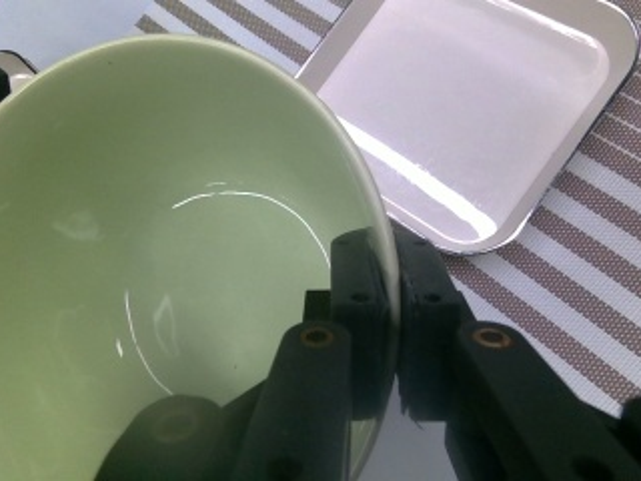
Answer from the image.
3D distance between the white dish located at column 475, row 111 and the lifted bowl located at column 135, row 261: 0.19 m
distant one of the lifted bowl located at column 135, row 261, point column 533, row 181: point column 533, row 181
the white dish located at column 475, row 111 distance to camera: 0.23 m
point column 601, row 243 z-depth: 0.21 m
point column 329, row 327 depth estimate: 0.07 m
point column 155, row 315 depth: 0.17 m
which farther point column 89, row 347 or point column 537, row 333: point column 537, row 333
